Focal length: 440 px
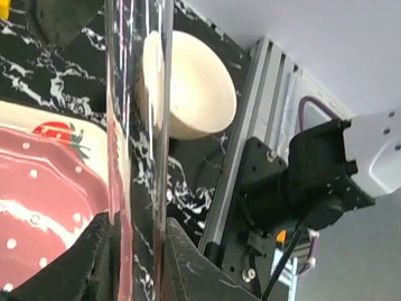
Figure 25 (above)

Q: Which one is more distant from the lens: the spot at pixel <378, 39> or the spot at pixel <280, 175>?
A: the spot at pixel <378, 39>
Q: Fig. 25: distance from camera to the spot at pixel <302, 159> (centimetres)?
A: 44.3 cm
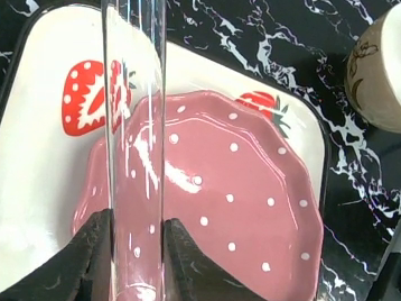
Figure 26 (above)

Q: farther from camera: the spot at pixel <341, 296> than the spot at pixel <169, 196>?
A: yep
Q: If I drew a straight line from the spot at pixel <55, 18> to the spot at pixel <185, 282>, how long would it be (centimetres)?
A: 24.9 cm
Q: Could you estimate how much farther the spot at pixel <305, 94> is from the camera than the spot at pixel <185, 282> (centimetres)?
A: 32.4 cm
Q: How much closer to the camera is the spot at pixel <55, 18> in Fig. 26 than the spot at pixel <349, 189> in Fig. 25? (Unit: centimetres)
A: 12.3 cm
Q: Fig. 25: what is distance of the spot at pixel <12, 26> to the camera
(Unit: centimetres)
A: 41.5 cm
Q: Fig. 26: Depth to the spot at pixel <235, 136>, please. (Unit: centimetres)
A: 34.4 cm
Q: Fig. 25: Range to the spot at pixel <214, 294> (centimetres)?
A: 8.4 cm
